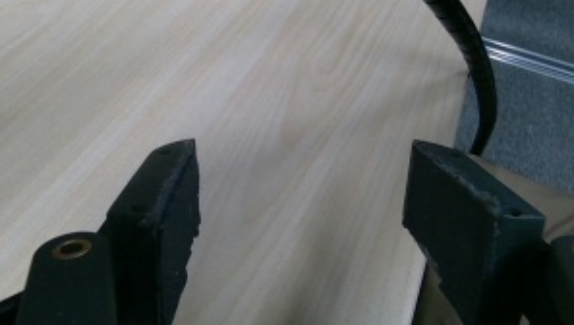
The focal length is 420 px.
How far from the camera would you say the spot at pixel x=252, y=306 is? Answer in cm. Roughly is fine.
15 centimetres
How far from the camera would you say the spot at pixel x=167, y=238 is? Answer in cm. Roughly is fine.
7 centimetres
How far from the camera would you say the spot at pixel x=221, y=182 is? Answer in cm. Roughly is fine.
18 centimetres
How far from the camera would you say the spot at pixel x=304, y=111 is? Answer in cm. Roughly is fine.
20 centimetres
